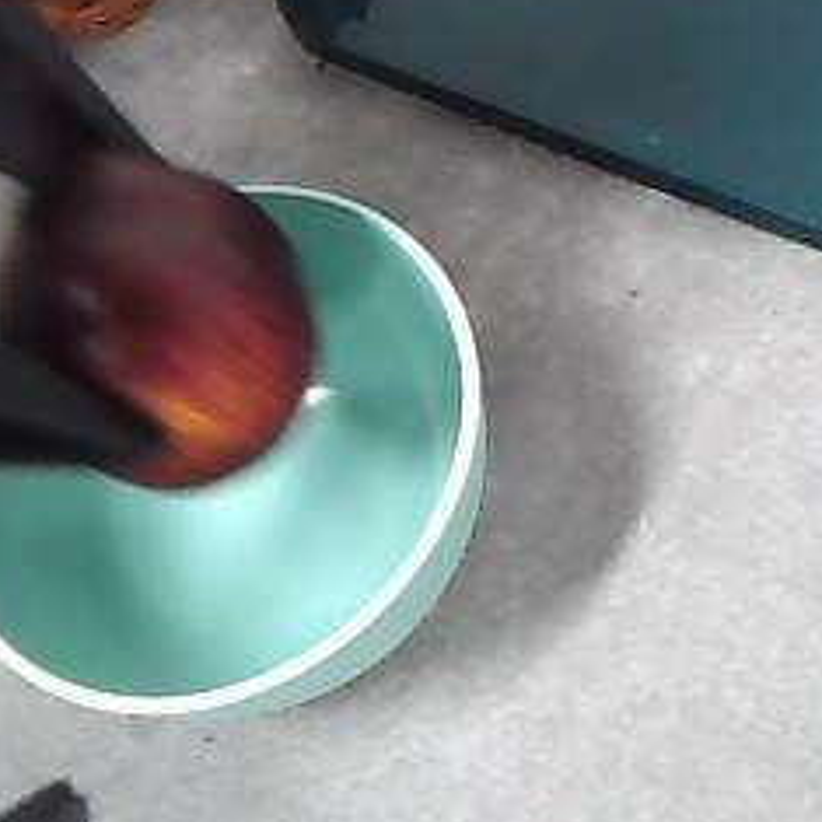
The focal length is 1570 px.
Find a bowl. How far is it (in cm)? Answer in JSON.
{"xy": [246, 592], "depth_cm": 36.7}
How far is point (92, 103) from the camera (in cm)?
28.4
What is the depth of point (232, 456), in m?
0.28
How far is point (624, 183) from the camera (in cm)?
39.2
